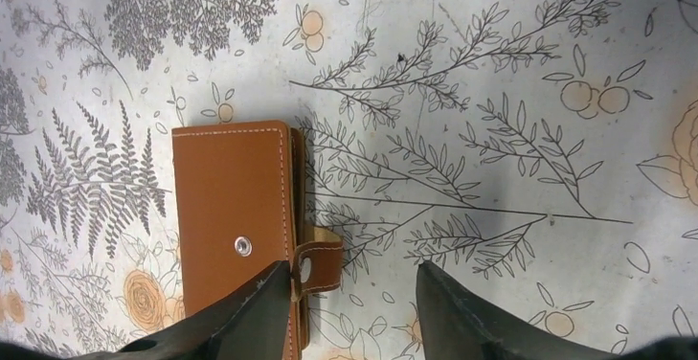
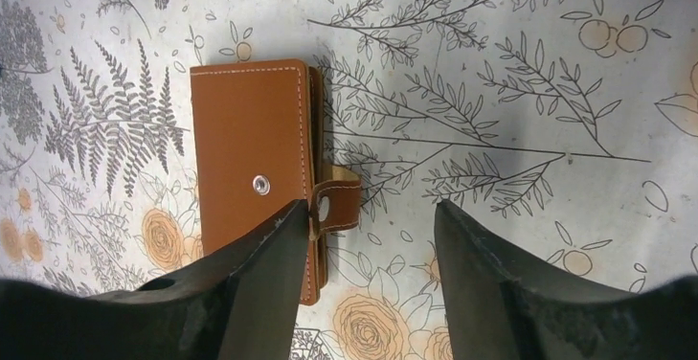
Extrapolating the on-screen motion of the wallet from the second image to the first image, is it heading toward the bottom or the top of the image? The bottom.
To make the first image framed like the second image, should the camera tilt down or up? Down.
